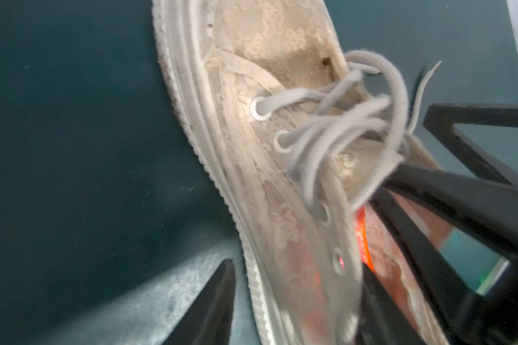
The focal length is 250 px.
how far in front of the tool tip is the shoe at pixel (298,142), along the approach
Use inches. 1.1in
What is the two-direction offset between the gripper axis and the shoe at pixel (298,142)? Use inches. right 0.1in and up 1.6in
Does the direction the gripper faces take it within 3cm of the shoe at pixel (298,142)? no
